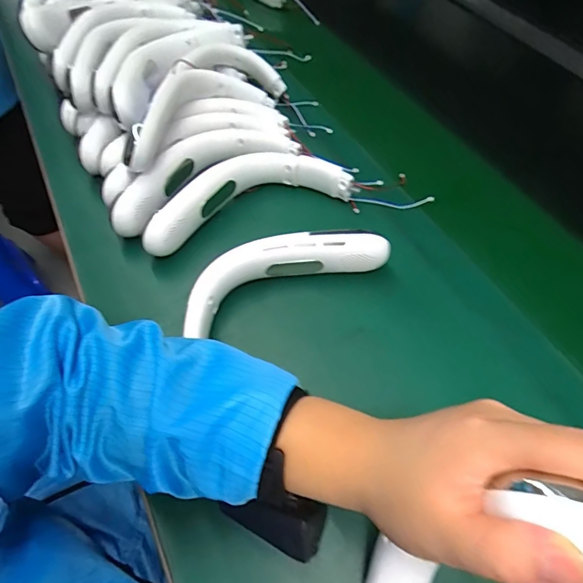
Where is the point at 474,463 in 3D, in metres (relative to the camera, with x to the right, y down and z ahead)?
(0.076, 0.072, 0.174)

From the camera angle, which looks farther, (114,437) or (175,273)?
(175,273)

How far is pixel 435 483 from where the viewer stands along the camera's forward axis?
180 millimetres

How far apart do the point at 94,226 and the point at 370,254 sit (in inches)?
12.86

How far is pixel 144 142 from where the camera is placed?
1.458ft

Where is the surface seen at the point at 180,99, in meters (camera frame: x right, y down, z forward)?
(-0.139, -0.241, 0.524)

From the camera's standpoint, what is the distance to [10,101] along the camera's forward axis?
0.811 meters

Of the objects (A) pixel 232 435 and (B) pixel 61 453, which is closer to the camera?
(A) pixel 232 435

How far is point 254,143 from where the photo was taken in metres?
0.533

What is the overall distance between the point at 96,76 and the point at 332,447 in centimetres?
51.7

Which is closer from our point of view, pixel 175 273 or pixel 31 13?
pixel 175 273

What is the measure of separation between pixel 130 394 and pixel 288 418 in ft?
0.327

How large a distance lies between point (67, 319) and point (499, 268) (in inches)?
77.75

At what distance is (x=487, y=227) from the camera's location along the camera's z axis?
187.9 cm

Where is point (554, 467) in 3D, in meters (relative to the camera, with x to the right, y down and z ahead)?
(0.101, 0.068, 0.160)

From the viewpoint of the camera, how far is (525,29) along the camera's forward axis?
4.618 feet

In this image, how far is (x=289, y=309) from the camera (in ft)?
1.435

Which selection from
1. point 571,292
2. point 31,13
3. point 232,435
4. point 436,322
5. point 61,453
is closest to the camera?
point 232,435

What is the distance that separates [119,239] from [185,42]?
1.002 feet

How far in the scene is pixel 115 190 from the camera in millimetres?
459

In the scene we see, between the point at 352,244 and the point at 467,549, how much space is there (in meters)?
0.292

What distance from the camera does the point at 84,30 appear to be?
53.9cm

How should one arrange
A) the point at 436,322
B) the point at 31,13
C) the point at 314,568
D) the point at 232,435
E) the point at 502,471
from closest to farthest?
the point at 502,471 → the point at 232,435 → the point at 314,568 → the point at 436,322 → the point at 31,13
